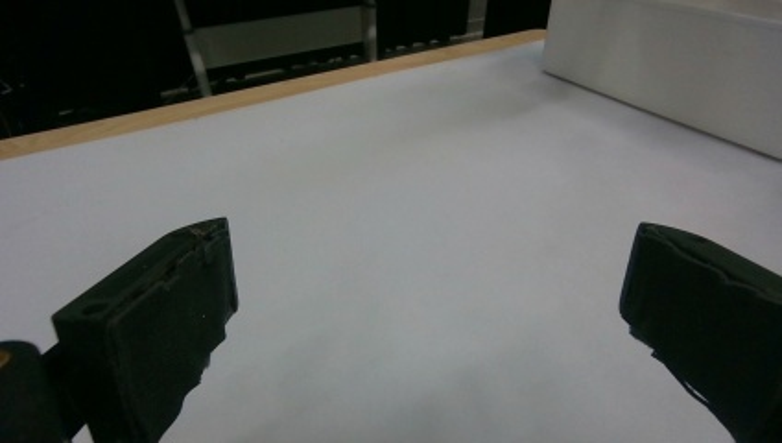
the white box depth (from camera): 0.33 metres
